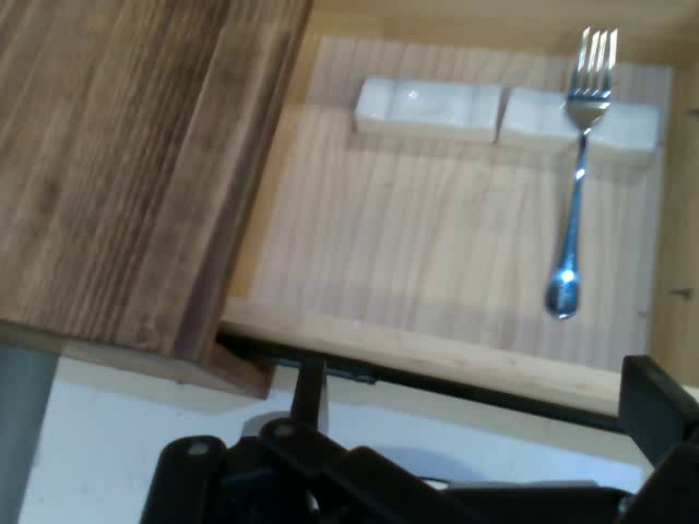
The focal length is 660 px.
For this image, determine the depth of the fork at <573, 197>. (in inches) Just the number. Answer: 18.4
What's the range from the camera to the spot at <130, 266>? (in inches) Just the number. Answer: 14.9
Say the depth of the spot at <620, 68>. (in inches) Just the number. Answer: 19.9
